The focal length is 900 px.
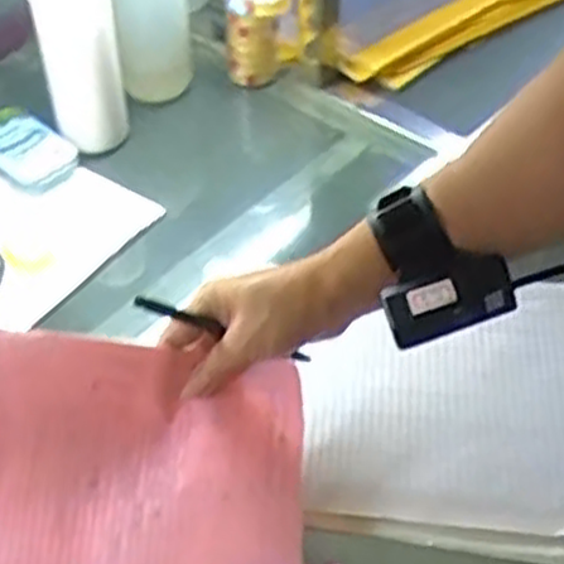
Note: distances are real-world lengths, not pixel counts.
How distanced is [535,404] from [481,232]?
18.8 centimetres

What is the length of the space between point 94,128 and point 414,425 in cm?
41.4

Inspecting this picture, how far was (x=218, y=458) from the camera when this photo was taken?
54.9cm

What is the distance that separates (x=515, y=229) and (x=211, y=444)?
0.220 m

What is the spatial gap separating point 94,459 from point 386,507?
192mm

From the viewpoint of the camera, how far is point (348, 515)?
57.3cm

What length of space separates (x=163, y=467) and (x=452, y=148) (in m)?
0.846

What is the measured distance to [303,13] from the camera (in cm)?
88.2

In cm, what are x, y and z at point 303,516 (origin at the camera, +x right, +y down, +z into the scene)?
(1.3, 14.7, 56.1)

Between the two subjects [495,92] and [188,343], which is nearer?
[188,343]

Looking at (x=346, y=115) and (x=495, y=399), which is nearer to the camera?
(x=495, y=399)

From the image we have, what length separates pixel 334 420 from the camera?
2.022 feet

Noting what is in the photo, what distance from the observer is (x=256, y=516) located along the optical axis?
1.773ft

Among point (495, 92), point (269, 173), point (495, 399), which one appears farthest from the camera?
point (495, 92)

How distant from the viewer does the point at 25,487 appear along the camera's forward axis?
0.538 metres

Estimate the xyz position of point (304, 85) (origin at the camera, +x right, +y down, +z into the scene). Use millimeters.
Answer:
(23, -207, 962)

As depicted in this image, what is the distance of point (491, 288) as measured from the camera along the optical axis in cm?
49.9

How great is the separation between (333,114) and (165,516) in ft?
1.884

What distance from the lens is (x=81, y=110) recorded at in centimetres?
82.0

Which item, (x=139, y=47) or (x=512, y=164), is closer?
(x=512, y=164)

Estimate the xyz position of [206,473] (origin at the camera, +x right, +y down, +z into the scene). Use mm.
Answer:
(-46, 117, 545)

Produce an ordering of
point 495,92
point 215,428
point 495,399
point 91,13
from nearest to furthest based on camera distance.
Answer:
1. point 215,428
2. point 495,399
3. point 91,13
4. point 495,92

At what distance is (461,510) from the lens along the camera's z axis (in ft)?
1.925
